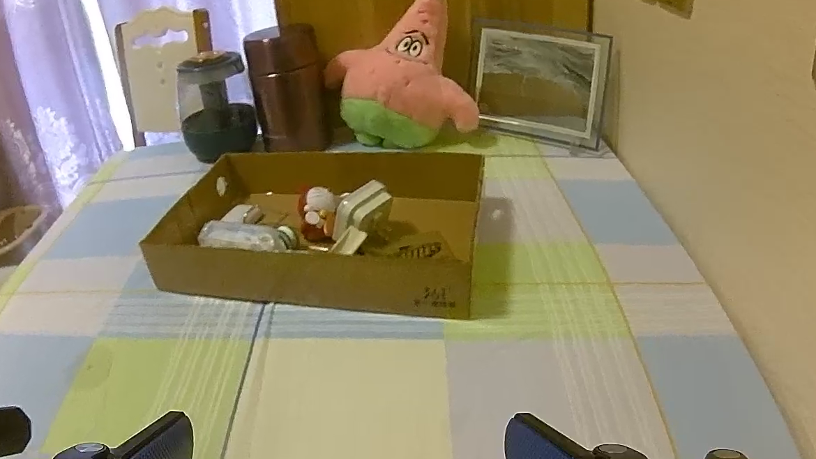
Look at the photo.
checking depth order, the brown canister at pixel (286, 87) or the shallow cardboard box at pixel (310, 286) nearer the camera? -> shallow cardboard box
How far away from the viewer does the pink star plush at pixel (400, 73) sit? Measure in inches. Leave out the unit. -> 26.2
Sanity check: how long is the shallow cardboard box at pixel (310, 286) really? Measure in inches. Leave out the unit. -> 13.6
